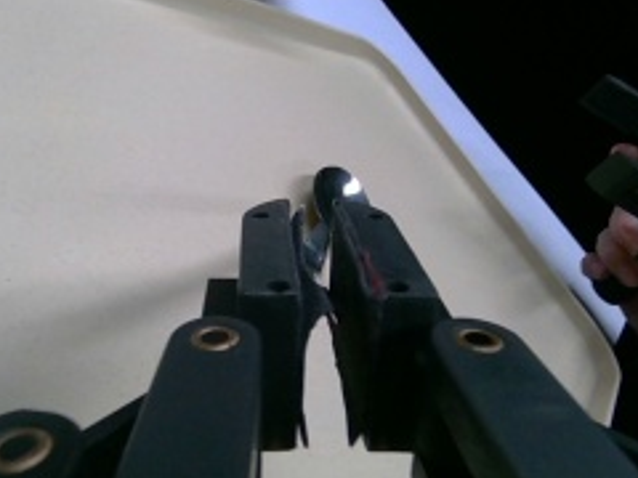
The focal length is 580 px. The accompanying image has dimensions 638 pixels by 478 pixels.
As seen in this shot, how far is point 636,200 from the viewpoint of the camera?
0.321 metres

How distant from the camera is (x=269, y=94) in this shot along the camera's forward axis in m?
0.269

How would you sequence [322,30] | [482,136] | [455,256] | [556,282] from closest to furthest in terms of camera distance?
[455,256], [322,30], [556,282], [482,136]

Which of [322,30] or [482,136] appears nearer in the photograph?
[322,30]

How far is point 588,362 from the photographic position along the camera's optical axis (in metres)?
0.354

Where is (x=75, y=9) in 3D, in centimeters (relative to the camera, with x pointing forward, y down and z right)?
(19.3, -8.1, -8.6)

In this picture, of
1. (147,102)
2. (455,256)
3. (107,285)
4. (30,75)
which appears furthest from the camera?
(455,256)

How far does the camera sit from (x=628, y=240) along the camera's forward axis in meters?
0.378

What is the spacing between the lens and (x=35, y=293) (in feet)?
0.401

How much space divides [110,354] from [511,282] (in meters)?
0.275

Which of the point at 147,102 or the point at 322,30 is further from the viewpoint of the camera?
the point at 322,30

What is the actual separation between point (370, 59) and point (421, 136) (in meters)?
0.065

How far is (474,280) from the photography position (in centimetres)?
32.0

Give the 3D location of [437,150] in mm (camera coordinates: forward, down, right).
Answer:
(406, -61, 80)

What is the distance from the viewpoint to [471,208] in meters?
0.385

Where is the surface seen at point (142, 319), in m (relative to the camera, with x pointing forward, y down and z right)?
(0.140, 0.020, -0.044)

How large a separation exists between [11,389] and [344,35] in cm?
31.7

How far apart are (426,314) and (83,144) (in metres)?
0.120

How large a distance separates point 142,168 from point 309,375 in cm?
8.1

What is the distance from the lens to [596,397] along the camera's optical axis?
13.06 inches

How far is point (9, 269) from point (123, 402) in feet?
0.127

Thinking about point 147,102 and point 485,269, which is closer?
point 147,102

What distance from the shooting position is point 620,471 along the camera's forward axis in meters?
0.053
